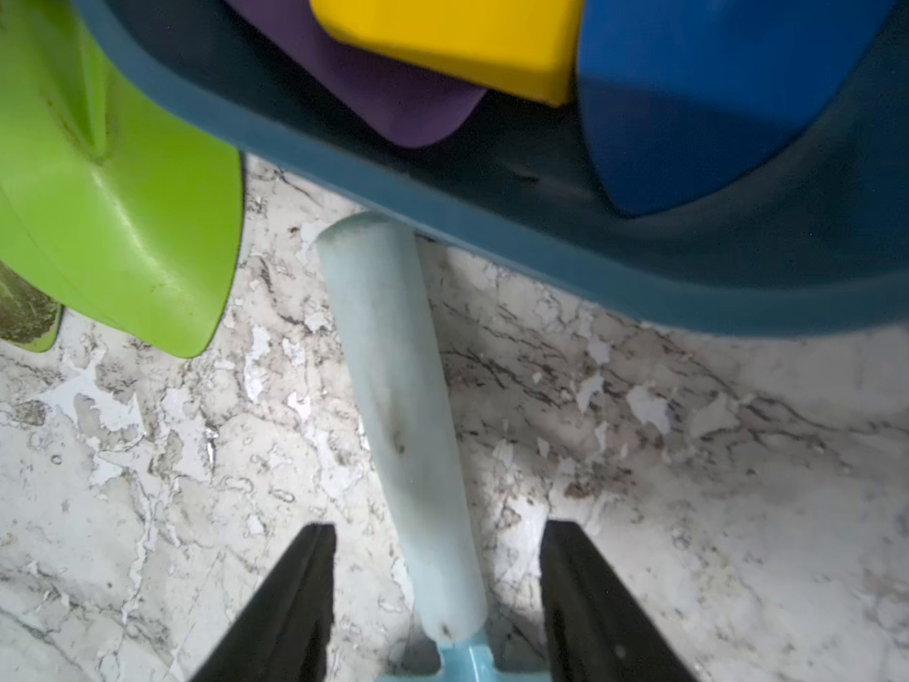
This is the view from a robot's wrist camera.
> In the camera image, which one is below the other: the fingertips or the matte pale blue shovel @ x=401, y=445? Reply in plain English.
The fingertips appear below the matte pale blue shovel @ x=401, y=445 in the camera image.
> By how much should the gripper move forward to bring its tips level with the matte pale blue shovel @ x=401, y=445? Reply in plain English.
Moving straight along its axis, the tool tip reaches the level of the matte pale blue shovel @ x=401, y=445 after 2.4 cm.
